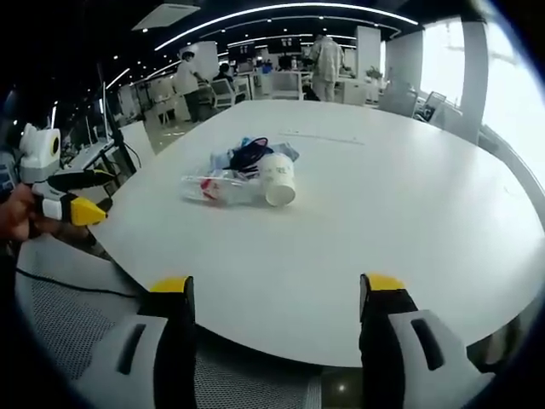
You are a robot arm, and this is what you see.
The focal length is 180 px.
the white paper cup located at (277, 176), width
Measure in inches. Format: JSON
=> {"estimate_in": 2.3}
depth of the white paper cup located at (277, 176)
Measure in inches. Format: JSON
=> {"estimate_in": 12.1}
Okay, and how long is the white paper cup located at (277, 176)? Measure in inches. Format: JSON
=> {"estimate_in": 4.0}
